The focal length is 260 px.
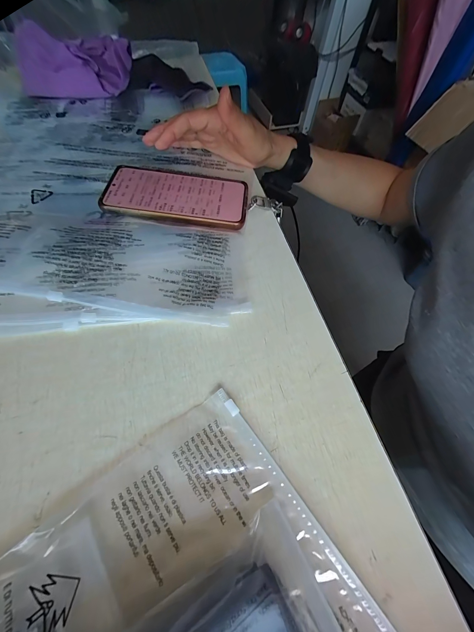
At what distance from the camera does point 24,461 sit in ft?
0.58

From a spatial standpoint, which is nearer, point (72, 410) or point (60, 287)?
point (72, 410)

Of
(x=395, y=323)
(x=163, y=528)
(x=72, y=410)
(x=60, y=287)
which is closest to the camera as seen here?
(x=163, y=528)

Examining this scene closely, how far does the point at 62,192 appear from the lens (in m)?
0.30

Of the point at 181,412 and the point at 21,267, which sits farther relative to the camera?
the point at 21,267

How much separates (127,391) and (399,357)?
0.37 m

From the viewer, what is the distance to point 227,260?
259 millimetres

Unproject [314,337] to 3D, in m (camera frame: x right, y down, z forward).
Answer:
(0.071, 0.019, 0.237)

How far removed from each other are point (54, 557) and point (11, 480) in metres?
0.06

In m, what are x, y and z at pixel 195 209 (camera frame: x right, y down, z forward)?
(-0.047, -0.121, 0.285)

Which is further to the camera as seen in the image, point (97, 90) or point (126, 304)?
point (97, 90)

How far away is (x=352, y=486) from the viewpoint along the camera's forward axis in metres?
0.18

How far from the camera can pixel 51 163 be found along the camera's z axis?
31.9 cm

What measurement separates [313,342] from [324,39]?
1.99m

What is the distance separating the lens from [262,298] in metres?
0.25

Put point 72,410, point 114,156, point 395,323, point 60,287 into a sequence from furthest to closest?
1. point 395,323
2. point 114,156
3. point 60,287
4. point 72,410

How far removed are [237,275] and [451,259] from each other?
0.18 meters

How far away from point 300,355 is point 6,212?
342mm

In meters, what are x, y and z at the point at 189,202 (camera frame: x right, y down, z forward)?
(-0.055, -0.130, 0.289)

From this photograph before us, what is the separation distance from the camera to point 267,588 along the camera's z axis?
5.35 inches

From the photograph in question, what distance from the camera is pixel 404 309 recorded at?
1063 mm

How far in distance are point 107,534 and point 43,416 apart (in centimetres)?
9.3

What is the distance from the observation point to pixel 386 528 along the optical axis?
0.569ft
